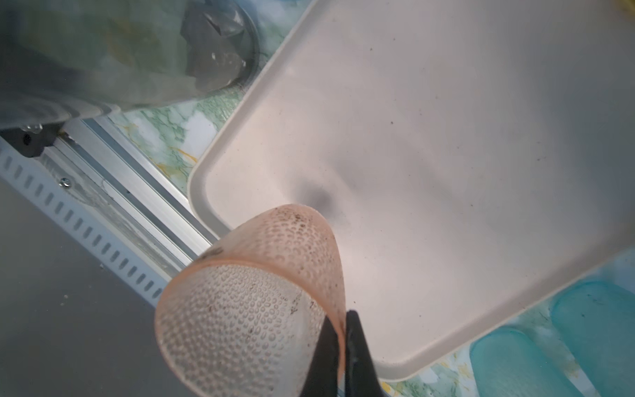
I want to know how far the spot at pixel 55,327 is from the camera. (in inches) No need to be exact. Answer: Around 12 inches.
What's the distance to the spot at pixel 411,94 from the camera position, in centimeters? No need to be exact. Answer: Around 17 centimeters.
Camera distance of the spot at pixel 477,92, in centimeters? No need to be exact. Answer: Around 16 centimeters.
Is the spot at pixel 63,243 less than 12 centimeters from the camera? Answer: No.
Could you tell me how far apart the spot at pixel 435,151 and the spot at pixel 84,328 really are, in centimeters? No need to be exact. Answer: Around 41 centimeters.
